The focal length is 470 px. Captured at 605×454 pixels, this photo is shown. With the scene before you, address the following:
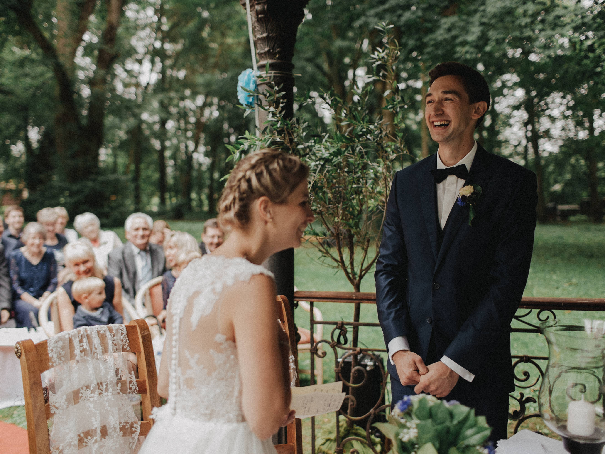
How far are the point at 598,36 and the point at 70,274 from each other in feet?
29.7

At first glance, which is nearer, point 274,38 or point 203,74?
point 274,38

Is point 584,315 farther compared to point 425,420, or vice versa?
point 584,315

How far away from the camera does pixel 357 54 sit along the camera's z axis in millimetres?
13066

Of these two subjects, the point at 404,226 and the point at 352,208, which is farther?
the point at 352,208

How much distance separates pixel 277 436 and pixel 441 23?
28.6 feet

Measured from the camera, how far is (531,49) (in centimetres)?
897

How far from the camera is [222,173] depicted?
23.5 m

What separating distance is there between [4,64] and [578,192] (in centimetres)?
1990

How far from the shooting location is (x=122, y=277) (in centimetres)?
492

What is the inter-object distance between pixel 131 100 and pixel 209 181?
42.1ft

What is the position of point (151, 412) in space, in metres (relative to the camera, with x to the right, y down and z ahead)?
(-0.58, 0.72, 1.80)

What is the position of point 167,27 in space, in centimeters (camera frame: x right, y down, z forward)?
(-489, -725, 1694)

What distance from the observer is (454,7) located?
32.1 ft

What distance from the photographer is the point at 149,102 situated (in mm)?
14196

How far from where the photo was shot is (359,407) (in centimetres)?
326

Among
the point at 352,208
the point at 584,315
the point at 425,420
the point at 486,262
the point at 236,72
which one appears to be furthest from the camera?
the point at 236,72

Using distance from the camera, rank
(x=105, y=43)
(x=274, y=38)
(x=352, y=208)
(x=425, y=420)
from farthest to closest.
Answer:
(x=105, y=43)
(x=352, y=208)
(x=274, y=38)
(x=425, y=420)

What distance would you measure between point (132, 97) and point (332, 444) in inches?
556

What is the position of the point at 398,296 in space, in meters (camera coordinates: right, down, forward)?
(0.39, 0.29, 1.93)

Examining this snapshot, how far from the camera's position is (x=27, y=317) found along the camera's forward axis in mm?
4970

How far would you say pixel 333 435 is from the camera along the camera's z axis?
3.36 meters

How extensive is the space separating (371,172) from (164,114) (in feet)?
42.6
